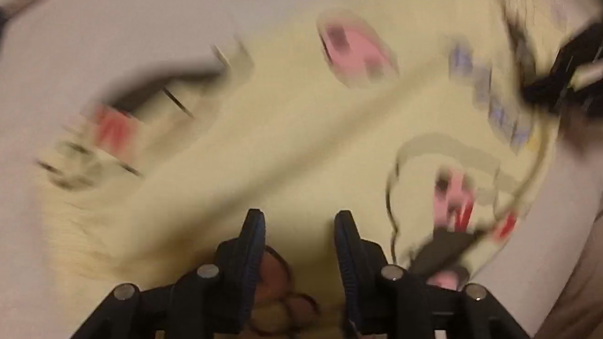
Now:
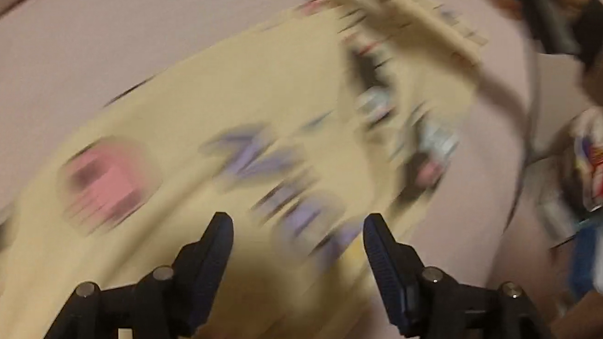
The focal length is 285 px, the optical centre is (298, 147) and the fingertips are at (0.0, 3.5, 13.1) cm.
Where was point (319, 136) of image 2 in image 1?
[501, 65]
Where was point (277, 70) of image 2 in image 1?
[463, 13]
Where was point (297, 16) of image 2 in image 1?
out of view
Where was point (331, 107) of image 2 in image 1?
[504, 48]
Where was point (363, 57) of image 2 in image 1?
[512, 25]
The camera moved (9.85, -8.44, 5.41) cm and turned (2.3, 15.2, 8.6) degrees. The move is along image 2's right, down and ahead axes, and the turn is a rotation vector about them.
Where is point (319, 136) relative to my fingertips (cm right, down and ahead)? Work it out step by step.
Match in image 1: (501, 65)
Lens distortion: too large to triangulate
Depth: about 19.2 cm
Right of the camera = (x - centre x) * depth / focal length = (319 - 298) * 19.2 / 285 = 1.4 cm
Down from the camera = (y - centre y) * depth / focal length = (136 - 147) * 19.2 / 285 = -0.7 cm
From the fingertips = (right, down, depth) - fingertips = (1.4, -0.7, 19.2) - (0.0, 3.5, 13.1) = (1.4, -4.2, 6.1) cm
Would closing now pinch that exact spot? no
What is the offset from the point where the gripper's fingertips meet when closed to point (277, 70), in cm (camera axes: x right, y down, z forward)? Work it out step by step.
Match in image 1: (463, 13)
Lens distortion: too large to triangulate
Depth: about 21.7 cm
Right of the camera: about -1.7 cm
Down from the camera: about -6.1 cm
From the fingertips = (right, down, depth) - fingertips = (-1.7, -6.1, 21.7) - (0.0, 3.5, 13.1) = (-1.7, -9.6, 8.6) cm
Would closing now pinch that exact spot? no
